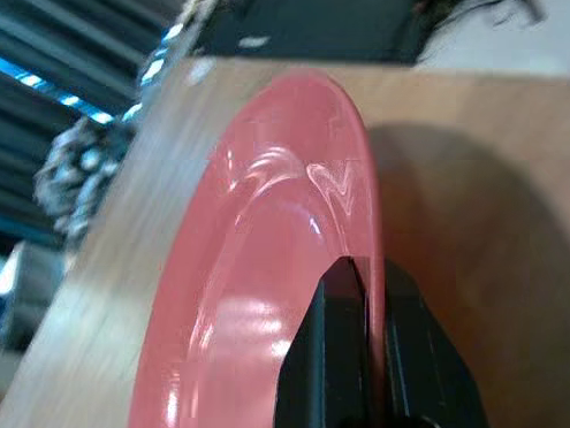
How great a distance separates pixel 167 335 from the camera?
9.15 inches

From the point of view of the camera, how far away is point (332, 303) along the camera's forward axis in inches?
3.12

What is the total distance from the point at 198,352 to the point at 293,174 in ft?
0.326

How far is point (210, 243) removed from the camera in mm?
229

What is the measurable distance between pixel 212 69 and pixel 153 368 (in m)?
0.286

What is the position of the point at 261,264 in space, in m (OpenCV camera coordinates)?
(-0.009, 0.020, 0.190)

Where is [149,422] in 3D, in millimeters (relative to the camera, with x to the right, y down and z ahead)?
(-62, 96, 216)

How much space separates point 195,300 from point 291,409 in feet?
0.564

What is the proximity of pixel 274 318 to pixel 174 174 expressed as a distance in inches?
9.89

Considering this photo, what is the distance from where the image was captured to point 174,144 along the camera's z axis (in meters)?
0.433

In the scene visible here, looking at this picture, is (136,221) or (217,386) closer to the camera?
(217,386)

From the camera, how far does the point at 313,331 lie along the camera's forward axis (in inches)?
2.98

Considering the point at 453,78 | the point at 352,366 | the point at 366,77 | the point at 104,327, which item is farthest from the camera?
the point at 104,327

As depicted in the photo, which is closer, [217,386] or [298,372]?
[298,372]

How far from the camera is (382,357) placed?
72mm

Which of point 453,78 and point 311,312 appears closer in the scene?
point 311,312

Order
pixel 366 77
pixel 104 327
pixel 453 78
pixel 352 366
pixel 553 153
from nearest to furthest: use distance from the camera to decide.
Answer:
pixel 352 366, pixel 553 153, pixel 453 78, pixel 366 77, pixel 104 327

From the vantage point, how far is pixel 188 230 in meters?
0.238

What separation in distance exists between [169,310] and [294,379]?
178mm

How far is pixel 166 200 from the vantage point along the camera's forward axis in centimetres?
38.4

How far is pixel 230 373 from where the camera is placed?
191 mm

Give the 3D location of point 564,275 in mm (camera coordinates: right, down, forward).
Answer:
(63, 14, 101)

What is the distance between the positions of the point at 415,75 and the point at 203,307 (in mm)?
143
